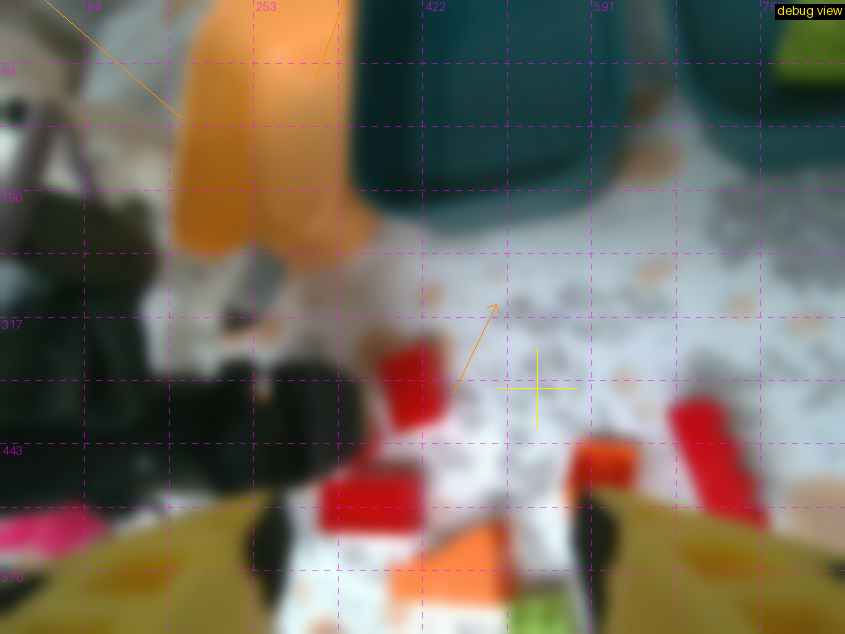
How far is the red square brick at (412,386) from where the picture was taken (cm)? 31.5 centimetres
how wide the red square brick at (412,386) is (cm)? 3.7 centimetres
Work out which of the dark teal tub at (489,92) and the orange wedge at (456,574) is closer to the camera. the orange wedge
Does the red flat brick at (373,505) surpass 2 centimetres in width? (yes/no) yes
